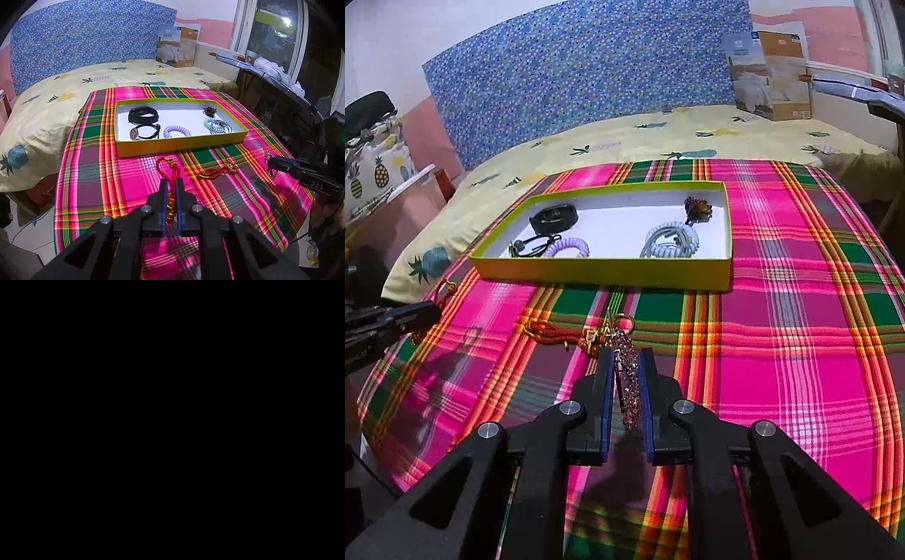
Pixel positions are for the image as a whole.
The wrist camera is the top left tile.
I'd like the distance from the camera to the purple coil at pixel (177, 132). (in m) 0.265 meters
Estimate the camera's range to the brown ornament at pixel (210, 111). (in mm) 337 millimeters
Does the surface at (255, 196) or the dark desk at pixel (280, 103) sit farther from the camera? The dark desk at pixel (280, 103)
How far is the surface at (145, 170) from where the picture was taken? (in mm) 192 millimeters
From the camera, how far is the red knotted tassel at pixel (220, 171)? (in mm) 211 millimeters
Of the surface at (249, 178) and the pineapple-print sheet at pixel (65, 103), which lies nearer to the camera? The surface at (249, 178)
